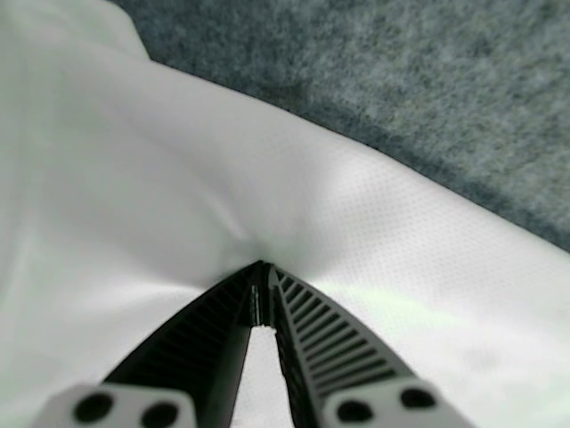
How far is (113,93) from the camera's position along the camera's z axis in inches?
4.40

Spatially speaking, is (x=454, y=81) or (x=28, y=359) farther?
(x=28, y=359)

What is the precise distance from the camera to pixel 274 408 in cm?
16.0

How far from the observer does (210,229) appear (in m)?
0.129

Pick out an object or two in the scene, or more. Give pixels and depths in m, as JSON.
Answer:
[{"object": "white shirt", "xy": [160, 178], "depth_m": 0.123}]

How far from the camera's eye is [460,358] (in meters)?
0.146

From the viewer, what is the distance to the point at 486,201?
12.6cm

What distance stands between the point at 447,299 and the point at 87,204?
0.391 ft

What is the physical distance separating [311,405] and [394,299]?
0.219ft

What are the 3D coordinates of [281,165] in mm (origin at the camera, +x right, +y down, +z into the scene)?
(1, -13, 119)

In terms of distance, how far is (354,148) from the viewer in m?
0.115

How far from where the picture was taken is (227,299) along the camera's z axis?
0.371 feet

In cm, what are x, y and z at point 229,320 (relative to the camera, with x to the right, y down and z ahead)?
(-1.3, 2.8, 10.5)

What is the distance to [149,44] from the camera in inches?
4.29

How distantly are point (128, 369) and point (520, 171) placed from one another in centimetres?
11.8

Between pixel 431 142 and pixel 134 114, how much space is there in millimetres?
85
